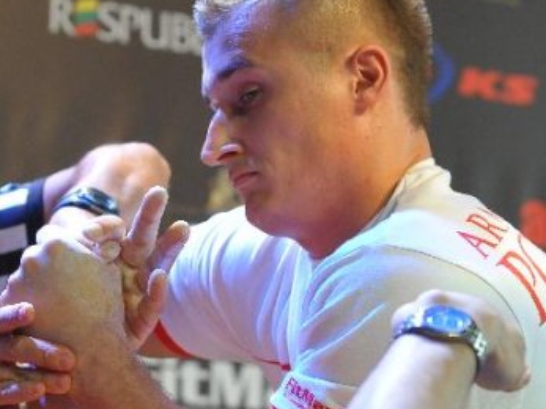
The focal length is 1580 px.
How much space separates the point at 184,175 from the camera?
3.70m

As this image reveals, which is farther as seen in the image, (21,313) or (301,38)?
(301,38)

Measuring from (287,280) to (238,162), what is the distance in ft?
0.74

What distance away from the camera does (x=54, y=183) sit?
10.3ft

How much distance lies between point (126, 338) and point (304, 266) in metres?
0.38

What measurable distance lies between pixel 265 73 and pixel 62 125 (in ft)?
4.85

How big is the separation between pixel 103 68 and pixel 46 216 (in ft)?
2.24

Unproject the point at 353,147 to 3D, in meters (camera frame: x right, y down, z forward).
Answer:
(0.11, -0.08, 2.21)

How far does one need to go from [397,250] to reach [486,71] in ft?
7.64

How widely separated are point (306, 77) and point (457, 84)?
6.37 ft

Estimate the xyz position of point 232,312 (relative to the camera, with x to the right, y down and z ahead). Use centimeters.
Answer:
(-6, 17, 246)

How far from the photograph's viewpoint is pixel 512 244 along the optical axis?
1996mm

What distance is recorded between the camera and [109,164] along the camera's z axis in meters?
3.00

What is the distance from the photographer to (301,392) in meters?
1.90

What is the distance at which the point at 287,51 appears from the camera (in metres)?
2.22

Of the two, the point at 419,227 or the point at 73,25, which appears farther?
the point at 73,25

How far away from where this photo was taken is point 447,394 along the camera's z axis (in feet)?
3.80

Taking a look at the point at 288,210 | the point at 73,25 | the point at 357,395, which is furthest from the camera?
the point at 73,25

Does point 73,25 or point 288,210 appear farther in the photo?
point 73,25

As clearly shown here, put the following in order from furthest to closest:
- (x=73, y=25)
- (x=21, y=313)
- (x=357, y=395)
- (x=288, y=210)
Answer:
(x=73, y=25) > (x=288, y=210) > (x=21, y=313) > (x=357, y=395)

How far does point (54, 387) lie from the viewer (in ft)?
6.10

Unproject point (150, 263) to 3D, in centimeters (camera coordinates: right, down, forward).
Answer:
(-17, 8, 222)

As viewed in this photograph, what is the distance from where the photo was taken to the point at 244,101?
222 cm
